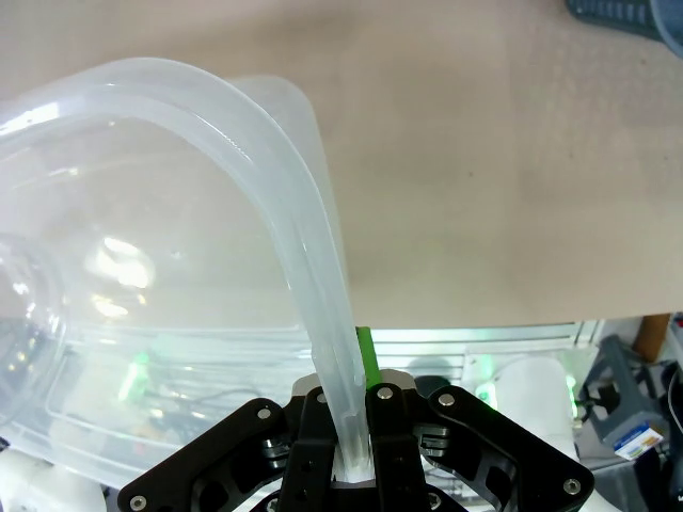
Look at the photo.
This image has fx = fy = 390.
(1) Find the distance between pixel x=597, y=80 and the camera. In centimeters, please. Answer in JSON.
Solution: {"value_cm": 22.2}
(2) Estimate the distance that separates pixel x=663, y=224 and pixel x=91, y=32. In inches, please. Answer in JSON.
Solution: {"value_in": 21.4}
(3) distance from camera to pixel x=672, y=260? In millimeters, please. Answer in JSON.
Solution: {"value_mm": 296}
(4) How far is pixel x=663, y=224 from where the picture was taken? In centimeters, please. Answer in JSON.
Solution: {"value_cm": 27.7}
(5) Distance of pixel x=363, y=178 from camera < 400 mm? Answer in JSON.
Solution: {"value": true}
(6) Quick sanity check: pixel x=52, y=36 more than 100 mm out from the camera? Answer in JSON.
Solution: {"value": true}
